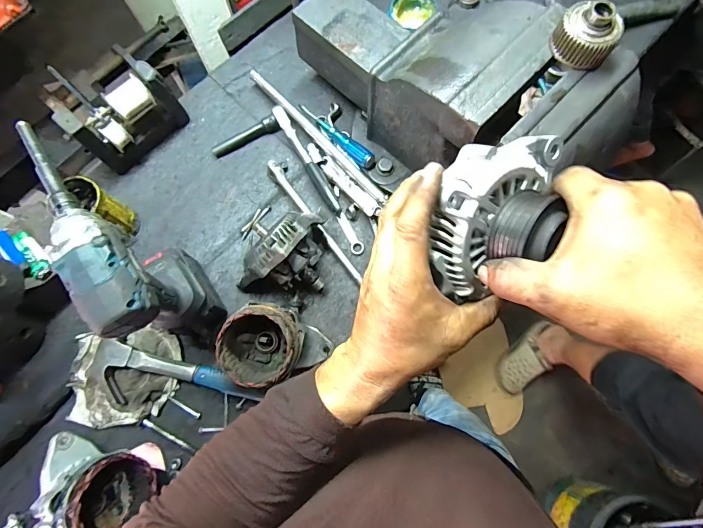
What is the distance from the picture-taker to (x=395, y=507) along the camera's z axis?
0.27m

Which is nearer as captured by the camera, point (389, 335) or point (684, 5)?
point (389, 335)

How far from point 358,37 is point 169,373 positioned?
587mm

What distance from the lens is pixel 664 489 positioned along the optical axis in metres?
1.11

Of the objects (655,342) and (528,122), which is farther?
(528,122)

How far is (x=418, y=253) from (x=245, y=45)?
68.6 centimetres

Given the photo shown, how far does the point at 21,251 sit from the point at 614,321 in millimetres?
699

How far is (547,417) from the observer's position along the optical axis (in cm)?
129.6

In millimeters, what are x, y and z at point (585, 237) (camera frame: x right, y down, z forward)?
(136, -16, 216)

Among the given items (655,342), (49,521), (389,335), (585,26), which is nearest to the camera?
(655,342)

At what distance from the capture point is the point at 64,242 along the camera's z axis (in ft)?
1.14

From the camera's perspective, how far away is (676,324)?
0.621 ft

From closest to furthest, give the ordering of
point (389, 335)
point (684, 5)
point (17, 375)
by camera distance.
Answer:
point (389, 335), point (17, 375), point (684, 5)

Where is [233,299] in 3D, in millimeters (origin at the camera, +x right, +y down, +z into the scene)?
(-198, 59, 620)

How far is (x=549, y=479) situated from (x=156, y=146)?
57.83 inches

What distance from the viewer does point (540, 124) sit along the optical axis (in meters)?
0.39

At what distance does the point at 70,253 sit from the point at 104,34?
195.1 centimetres

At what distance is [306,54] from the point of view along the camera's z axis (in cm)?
65.0

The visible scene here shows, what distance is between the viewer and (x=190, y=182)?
66.9 centimetres

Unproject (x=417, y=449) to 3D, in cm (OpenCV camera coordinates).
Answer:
(6.2, 17.4, 34.9)

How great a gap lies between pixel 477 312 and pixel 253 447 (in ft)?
0.73

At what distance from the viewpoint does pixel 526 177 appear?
278 millimetres
